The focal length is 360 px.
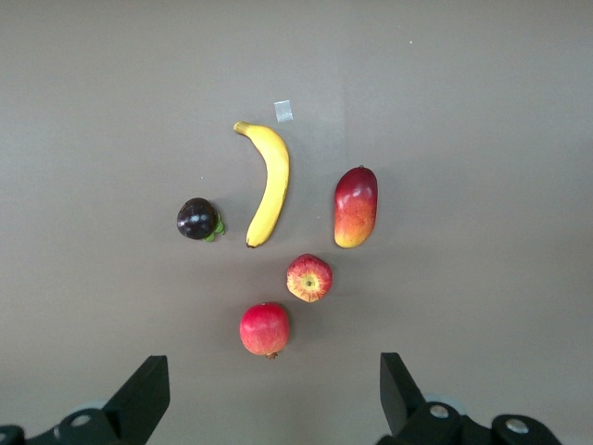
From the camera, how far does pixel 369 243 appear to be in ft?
1.895

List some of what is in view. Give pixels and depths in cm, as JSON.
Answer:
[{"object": "small white scrap", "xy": [283, 110], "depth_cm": 54.9}]

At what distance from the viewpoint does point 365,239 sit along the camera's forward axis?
22.71 inches

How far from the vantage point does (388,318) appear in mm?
595

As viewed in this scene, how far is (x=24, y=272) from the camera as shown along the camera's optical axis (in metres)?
0.589

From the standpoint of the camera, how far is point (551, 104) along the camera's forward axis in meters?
0.543

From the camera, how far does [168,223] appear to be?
0.576 metres

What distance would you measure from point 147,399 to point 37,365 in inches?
25.43

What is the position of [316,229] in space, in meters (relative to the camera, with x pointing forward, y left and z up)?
(0.576, -0.027, -0.005)

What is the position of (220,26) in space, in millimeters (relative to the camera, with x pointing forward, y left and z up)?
(530, 118, 298)

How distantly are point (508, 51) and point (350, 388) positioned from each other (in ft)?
1.941

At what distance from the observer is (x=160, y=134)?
1.821ft

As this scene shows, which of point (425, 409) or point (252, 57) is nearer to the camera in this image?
point (425, 409)

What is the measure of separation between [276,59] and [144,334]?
0.494 metres

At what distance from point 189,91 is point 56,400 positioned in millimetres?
578

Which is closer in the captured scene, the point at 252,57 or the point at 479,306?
the point at 252,57

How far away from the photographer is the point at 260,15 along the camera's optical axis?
0.528m

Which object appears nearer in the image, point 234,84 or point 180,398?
point 234,84
